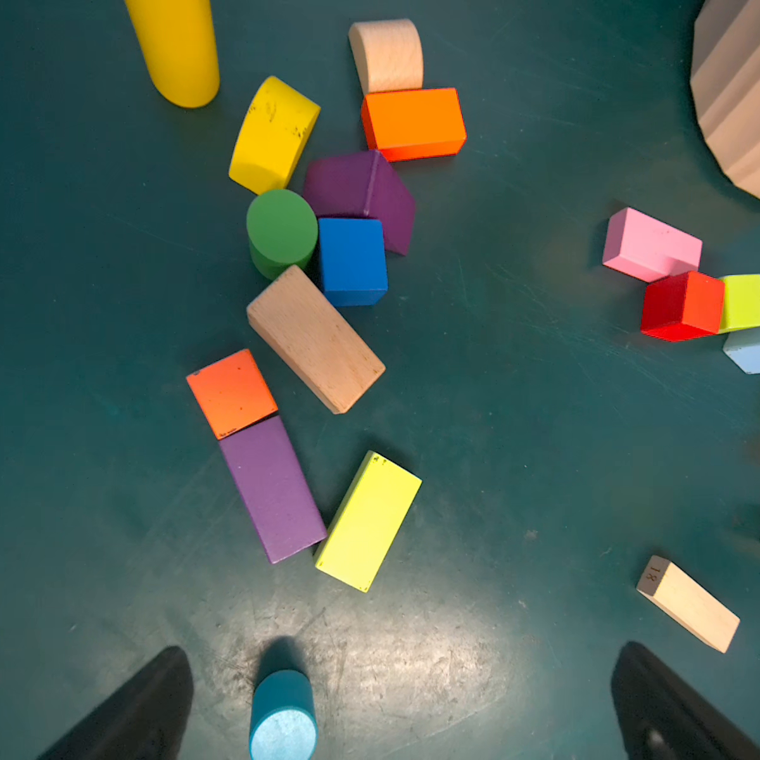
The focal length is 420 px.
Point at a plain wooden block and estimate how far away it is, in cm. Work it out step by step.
Location: (297, 323)
Edge pixels: (289, 365), (342, 317)
Size in pixels = √((342 − 289)² + (365 − 317)²) = 72 px
True size ≈ 3.1 cm
Depth = focal length × true size ÷ size in pixels = 420 × 3.1 ÷ 72 = 18.1 cm
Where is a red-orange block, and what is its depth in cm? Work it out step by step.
Location: (411, 120)
Edge pixels: (364, 129), (462, 118)
Size in pixels = √((462 − 364)² + (129 − 118)²) = 99 px
True size ≈ 5.2 cm
Depth = focal length × true size ÷ size in pixels = 420 × 5.2 ÷ 99 = 22.1 cm
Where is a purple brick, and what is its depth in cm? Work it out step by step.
Location: (259, 455)
Edge pixels: (248, 428), (300, 550)
Size in pixels = √((300 − 248)² + (550 − 428)²) = 133 px
True size ≈ 5.9 cm
Depth = focal length × true size ÷ size in pixels = 420 × 5.9 ÷ 133 = 18.6 cm
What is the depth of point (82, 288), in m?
0.19
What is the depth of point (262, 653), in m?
0.21
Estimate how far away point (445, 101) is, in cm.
21.8
